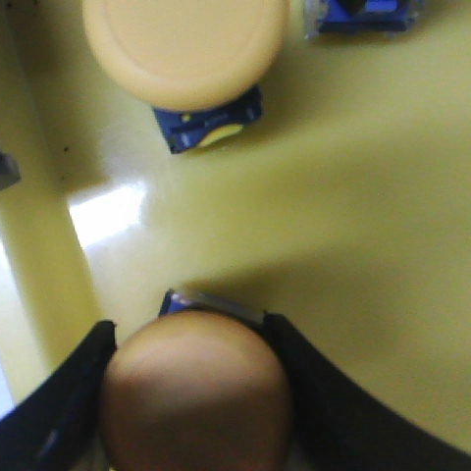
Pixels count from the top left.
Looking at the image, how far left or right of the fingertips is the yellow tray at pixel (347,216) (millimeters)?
51 to the right
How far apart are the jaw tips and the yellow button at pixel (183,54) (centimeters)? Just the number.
6.9
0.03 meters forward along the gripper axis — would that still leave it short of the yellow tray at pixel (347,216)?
yes
